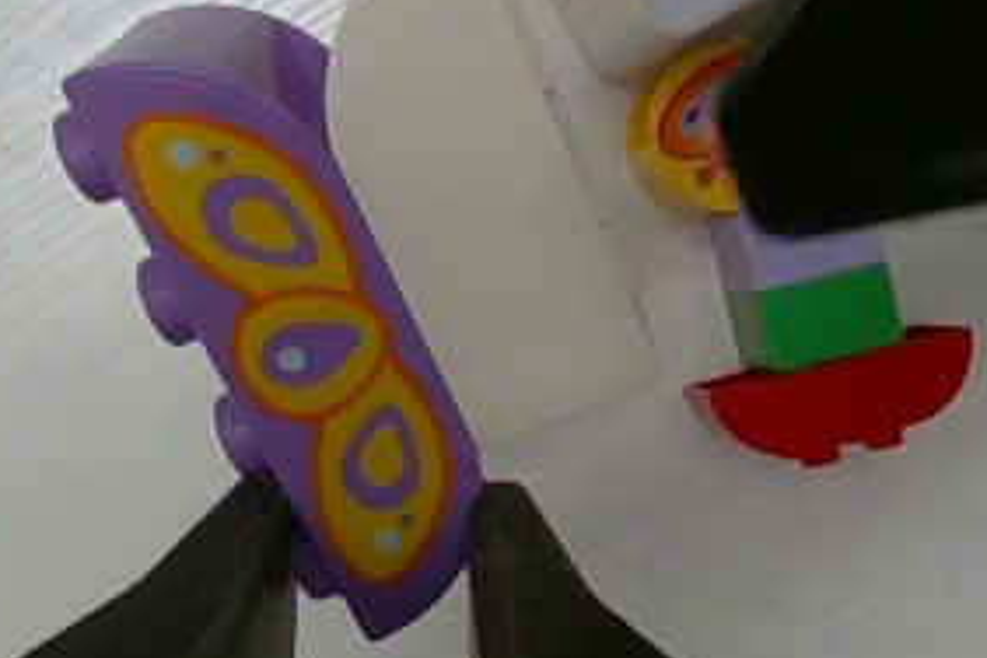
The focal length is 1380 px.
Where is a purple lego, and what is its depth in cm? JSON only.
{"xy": [197, 117], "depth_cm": 12.1}
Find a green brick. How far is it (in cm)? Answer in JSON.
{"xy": [845, 313], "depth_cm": 31.9}
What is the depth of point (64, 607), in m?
0.347
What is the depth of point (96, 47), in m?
0.342
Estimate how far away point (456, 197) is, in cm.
12.2
